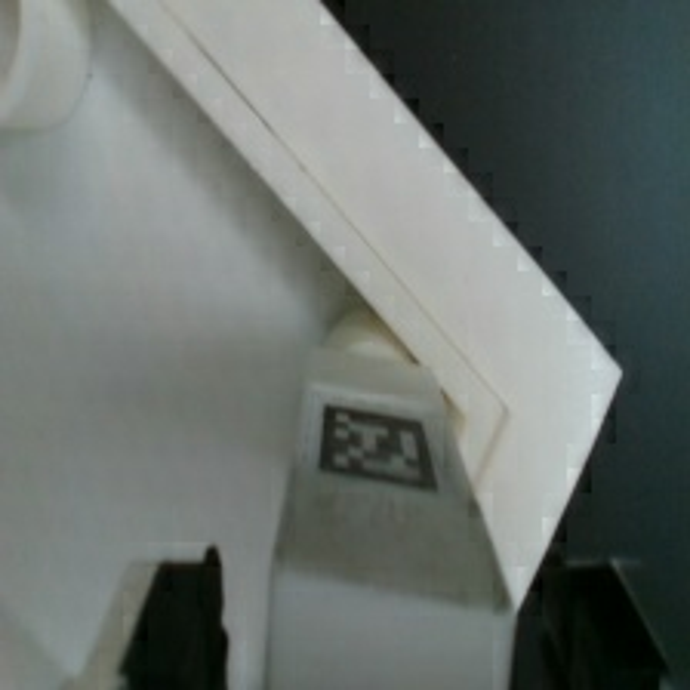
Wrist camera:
The spot at (321, 229) or the spot at (84, 303), which one's closer?

The spot at (321, 229) is nearer the lens.

The spot at (417, 438) or the spot at (291, 69), which one's closer?

The spot at (417, 438) is nearer the lens.

The spot at (303, 257) or the spot at (358, 90), which one's closer?

The spot at (358, 90) is nearer the lens.

How far is it from the spot at (417, 438) over to the spot at (472, 226)? A rough figure will do.

Around 44 mm.

how far away is the spot at (472, 226) from the camera in this shot
A rough figure will do.

Estimated at 118 mm.

In three-dimensional space, how far apart are the spot at (291, 69) and the spot at (358, 90)? A rough figure will do.

Around 16 mm, point to point.

